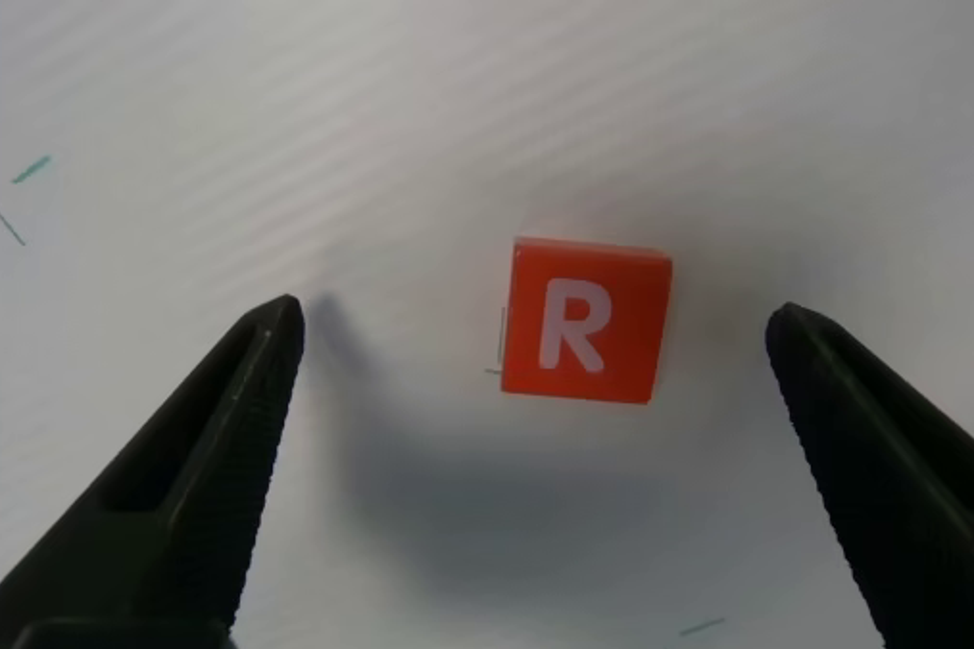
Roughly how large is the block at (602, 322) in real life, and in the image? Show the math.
Actual span ≈ 2.9 cm
Edges: (507, 313), (664, 328)
Span in pixels = √((664 - 507)² + (328 - 313)²) = 158 px
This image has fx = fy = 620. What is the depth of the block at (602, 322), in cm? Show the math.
Distance from the camera = focal length × actual span / span in pixels = 620 × 2.9 / 158 = 11.4 cm
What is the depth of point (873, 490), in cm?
8.8
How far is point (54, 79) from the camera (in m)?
0.122
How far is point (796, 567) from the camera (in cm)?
14.7
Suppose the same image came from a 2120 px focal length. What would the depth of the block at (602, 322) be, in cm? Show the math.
Distance from the camera = focal length × actual span / span in pixels = 2120 × 2.9 / 158 = 38.9 cm
